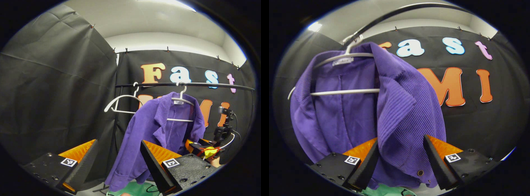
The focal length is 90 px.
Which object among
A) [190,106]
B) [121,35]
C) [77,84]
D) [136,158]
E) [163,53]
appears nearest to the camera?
[136,158]

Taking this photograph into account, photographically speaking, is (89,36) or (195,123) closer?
(195,123)

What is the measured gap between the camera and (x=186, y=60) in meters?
0.815

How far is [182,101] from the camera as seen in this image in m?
0.352

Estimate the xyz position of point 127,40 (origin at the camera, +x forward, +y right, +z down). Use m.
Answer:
(1.467, -0.021, -1.304)

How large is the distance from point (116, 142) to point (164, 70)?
0.992 meters

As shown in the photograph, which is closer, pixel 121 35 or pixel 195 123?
pixel 195 123

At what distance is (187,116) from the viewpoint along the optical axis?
350mm

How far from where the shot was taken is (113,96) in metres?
1.045

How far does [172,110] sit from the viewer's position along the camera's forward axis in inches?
14.01

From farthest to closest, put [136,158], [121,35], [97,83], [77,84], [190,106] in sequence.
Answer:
[121,35] > [97,83] > [77,84] > [190,106] > [136,158]

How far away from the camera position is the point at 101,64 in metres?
0.794

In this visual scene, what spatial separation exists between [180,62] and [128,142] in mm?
1012

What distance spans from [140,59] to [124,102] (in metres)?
0.619

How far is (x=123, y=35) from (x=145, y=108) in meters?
1.983

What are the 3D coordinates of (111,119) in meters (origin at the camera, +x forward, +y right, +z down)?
(0.974, -0.212, 0.281)

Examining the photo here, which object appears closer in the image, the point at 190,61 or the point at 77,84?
the point at 77,84

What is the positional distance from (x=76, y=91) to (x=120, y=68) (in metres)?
0.704

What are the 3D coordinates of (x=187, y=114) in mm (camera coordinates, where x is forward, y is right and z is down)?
(352, 267, 85)

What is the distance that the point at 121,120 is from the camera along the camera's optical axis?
88.5cm

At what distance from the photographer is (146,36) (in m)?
1.448

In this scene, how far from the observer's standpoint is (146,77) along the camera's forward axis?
93.5 centimetres

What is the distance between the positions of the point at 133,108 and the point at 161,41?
1600 mm
